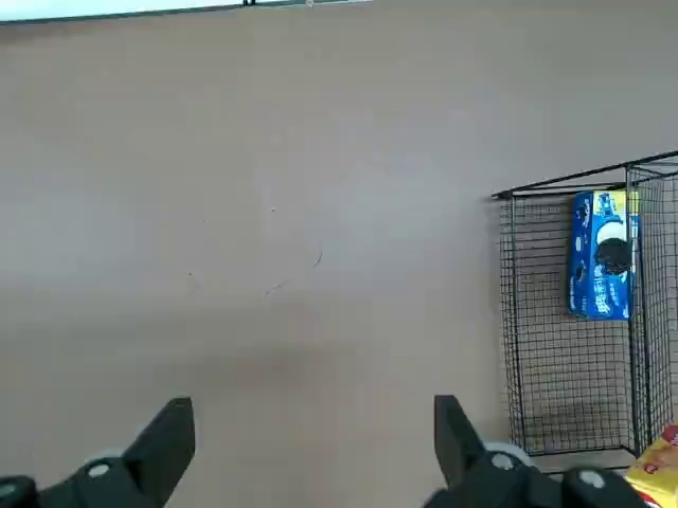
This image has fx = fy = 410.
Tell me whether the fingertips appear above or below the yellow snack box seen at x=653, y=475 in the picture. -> In the picture, the fingertips are above the yellow snack box seen at x=653, y=475.
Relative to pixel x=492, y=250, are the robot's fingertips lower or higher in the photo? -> The robot's fingertips are lower in the photo.
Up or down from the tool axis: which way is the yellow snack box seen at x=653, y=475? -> For pointing at the yellow snack box seen at x=653, y=475, the required vertical shift in the tool frame is down.
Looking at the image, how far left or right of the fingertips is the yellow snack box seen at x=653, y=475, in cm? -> 28.7 centimeters right to line up with the yellow snack box seen at x=653, y=475.
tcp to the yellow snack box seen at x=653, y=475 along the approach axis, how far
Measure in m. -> About 0.192 meters along the axis.
